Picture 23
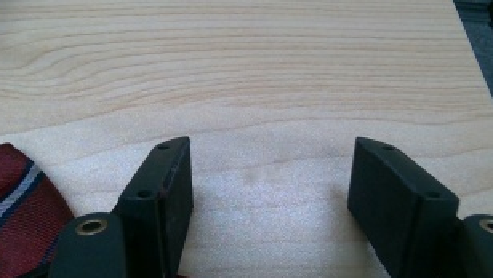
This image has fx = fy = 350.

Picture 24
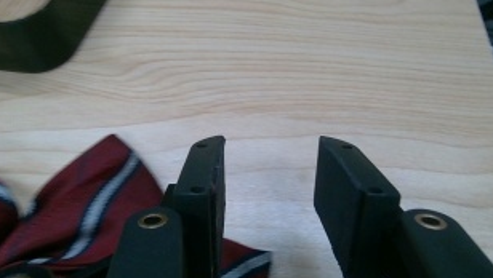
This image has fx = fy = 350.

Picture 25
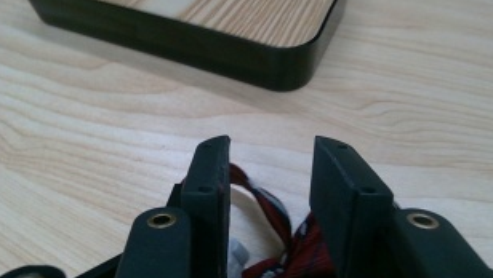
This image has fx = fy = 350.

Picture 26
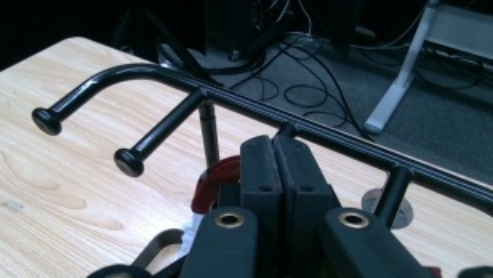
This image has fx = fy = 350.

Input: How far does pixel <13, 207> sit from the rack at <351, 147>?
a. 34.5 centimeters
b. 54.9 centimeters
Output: a. 34.5 centimeters
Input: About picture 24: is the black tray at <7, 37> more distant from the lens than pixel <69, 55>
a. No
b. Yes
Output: a. No
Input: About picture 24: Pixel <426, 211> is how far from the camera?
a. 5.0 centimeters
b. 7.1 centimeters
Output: b. 7.1 centimeters
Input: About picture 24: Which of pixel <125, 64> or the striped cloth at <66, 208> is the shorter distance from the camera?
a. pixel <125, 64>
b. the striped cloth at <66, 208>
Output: b. the striped cloth at <66, 208>
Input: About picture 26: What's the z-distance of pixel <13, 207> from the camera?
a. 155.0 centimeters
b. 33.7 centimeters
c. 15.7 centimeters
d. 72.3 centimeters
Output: b. 33.7 centimeters
